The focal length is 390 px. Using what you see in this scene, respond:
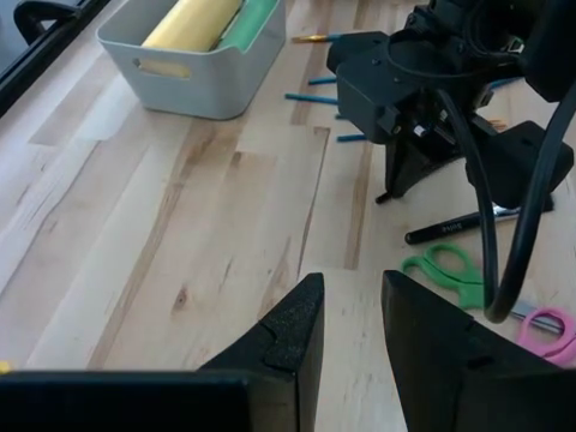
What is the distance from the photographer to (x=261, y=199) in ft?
1.14

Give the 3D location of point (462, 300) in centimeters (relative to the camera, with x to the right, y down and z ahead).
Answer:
(12.5, 6.0, 26.7)

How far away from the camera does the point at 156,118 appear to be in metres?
0.42

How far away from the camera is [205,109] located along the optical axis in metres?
0.40

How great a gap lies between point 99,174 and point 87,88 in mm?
147

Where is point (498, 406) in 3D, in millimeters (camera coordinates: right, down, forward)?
(27, 25, 48)

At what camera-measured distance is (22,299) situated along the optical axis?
1.027 ft

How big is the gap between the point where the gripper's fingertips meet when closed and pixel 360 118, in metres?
0.15

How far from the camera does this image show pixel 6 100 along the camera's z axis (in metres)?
0.46

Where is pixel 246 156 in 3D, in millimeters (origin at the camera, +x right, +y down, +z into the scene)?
(-39, -57, 379)

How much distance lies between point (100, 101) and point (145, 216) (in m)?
0.18

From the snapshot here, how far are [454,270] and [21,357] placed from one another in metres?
0.32

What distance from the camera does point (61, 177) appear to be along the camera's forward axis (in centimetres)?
38.8

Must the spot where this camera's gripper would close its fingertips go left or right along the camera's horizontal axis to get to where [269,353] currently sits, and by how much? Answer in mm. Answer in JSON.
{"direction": "left", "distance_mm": 22}

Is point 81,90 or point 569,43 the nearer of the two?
point 569,43

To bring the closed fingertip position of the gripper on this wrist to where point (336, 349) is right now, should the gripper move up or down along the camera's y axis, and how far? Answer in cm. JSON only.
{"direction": "down", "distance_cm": 7.1}

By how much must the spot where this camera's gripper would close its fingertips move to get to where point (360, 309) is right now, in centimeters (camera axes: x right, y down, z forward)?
(3.4, 4.7, 17.0)

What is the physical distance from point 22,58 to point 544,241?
0.59 meters

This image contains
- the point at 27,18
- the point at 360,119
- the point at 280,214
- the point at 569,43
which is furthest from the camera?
the point at 27,18

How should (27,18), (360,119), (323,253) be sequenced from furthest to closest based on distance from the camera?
(27,18) → (323,253) → (360,119)

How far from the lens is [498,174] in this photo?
221mm

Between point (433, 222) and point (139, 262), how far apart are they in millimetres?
242

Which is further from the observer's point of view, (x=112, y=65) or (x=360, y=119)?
(x=112, y=65)

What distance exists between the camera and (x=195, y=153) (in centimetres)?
38.9

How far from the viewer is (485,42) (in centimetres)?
20.5

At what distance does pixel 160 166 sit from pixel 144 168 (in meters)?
0.01

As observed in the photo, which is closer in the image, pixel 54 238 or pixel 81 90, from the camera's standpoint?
pixel 54 238
